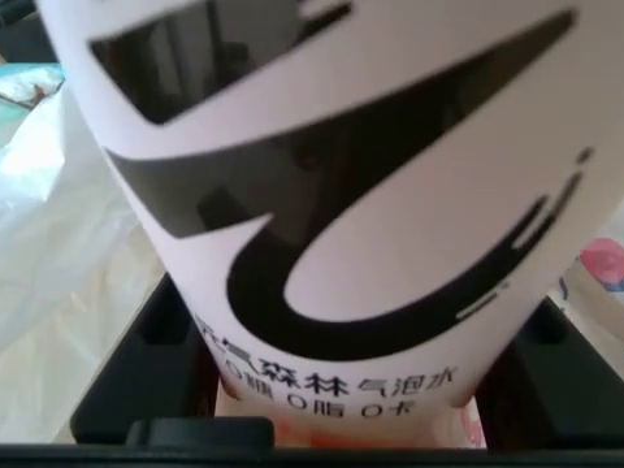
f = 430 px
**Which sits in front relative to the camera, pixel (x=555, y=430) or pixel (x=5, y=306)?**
pixel (x=555, y=430)

